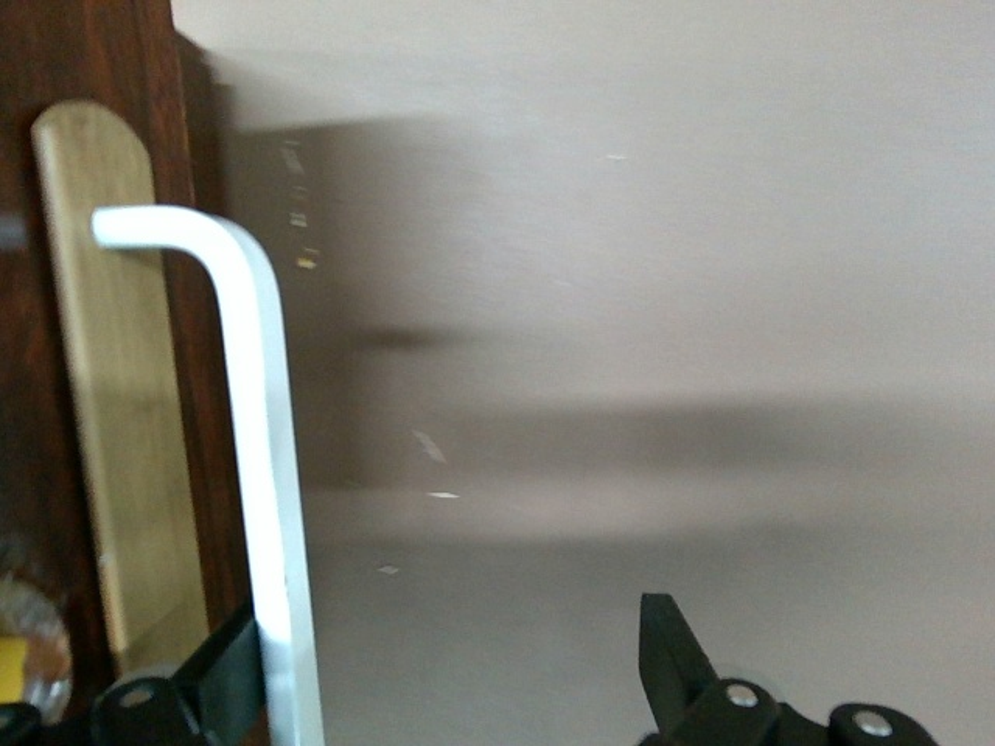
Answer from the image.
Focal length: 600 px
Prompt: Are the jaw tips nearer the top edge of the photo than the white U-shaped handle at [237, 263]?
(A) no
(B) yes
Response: (A)

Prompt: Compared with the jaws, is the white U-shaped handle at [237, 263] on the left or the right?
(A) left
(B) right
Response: (A)

